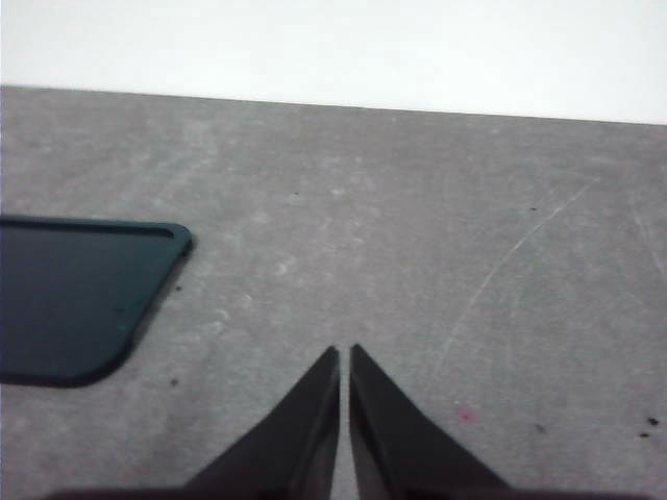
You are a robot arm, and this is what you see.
In camera coordinates, the spot at <423, 398> has a depth of 25 cm.
Given the spot at <54, 16> and the spot at <90, 219>, the farther one from the lens is the spot at <54, 16>.
The spot at <285, 219> is at a depth of 41 cm.
The spot at <615, 451> has a depth from the camera of 23 cm.
The distance between the camera and the spot at <271, 440> comes out to 8 cm.
The direct distance between the spot at <615, 451> and the spot at <271, 440> works out to 22 cm.
The spot at <465, 335> is at a depth of 30 cm.
Measured in 3D, the distance from the spot at <285, 219> to the spot at <54, 16> is 50 cm.
